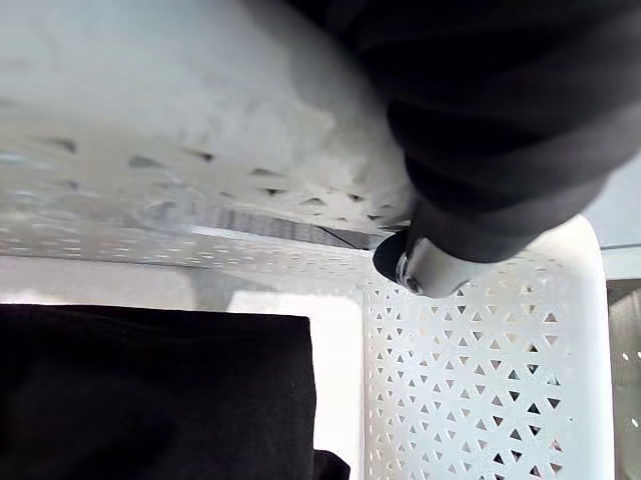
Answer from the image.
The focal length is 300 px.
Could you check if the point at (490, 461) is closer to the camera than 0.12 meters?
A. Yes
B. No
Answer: B
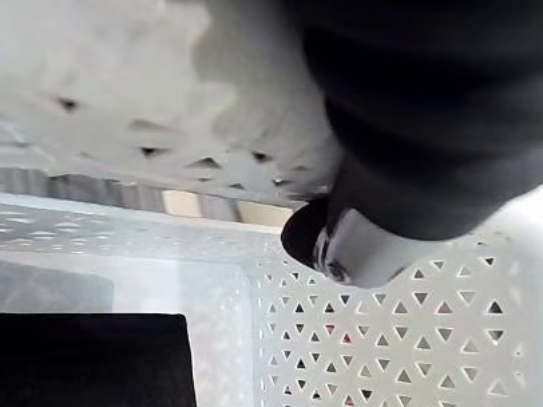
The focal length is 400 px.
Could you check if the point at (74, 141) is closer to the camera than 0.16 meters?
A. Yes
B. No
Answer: A
